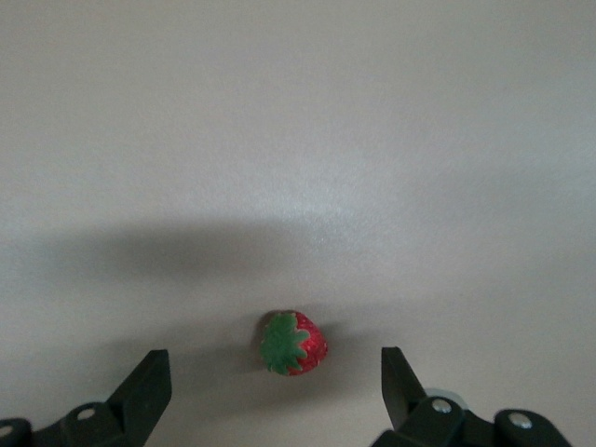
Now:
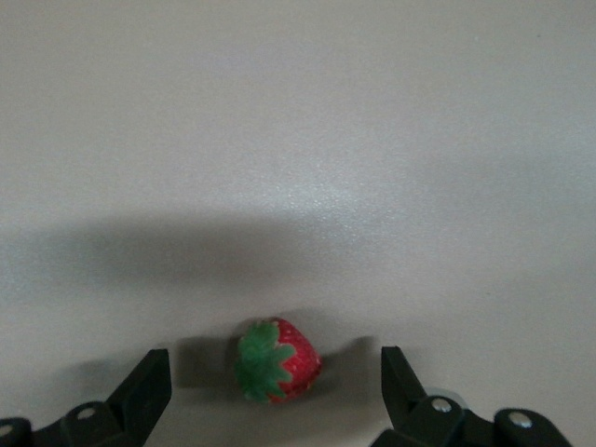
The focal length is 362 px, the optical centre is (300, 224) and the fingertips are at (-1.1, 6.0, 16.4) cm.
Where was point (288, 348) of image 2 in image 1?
[304, 333]
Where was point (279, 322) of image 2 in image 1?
[296, 314]
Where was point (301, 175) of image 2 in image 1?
[304, 188]
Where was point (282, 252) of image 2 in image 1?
[287, 255]
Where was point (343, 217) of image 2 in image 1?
[341, 223]
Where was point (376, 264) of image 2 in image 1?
[375, 263]
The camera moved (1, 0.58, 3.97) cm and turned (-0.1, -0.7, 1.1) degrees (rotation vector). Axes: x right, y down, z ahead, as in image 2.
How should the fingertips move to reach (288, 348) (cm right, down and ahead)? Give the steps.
Match in image 1: (304, 333)
Lens distortion: small
Without the rotation = (304, 333) rotated by (0.1, 0.7, -1.1) degrees = (311, 332)
Disparity in x = 311 - 288 = 23 px
Pixels from centre = 311 - 300 = 11 px
Depth = (focal length × move right - pixels from centre × move ahead) / disparity = (362 × 1 - 11 × 3.97) / 23 = (362 - 43.67) / 23 = 318.33 / 23 = 13.8 cm
Right of the camera = (x - centre x) × depth / focal length = (288 - 300) × 13.8 / 362 = -0.5 cm
Down from the camera = (y - centre y) × depth / focal length = (348 - 224) × 13.8 / 362 = 4.7 cm
From the fingertips = (right, down, depth) - fingertips = (-0.5, 4.7, 13.8) - (-1.1, 6.0, 16.4) = (0.6, -1.3, -2.6) cm
Between the fingers? maybe
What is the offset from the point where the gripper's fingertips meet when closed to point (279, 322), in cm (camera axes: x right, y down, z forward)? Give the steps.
Match in image 1: (296, 314)
Lens distortion: small
Without the rotation = (296, 314) rotated by (0.1, 0.7, -1.1) degrees = (302, 313)
Disparity in x = 302 - 279 = 23 px
Pixels from centre = 302 - 300 = 2 px
Depth = (focal length × move right - pixels from centre × move ahead) / disparity = (362 × 1 - 2 × 3.97) / 23 = (362 - 7.94) / 23 = 354.06 / 23 = 15.4 cm
Right of the camera = (x - centre x) × depth / focal length = (279 - 300) × 15.4 / 362 = -0.9 cm
Down from the camera = (y - centre y) × depth / focal length = (322 - 224) × 15.4 / 362 = 4.2 cm
From the fingertips = (right, down, depth) - fingertips = (-0.9, 4.2, 15.4) - (-1.1, 6.0, 16.4) = (0.2, -1.8, -1.0) cm
Between the fingers? no
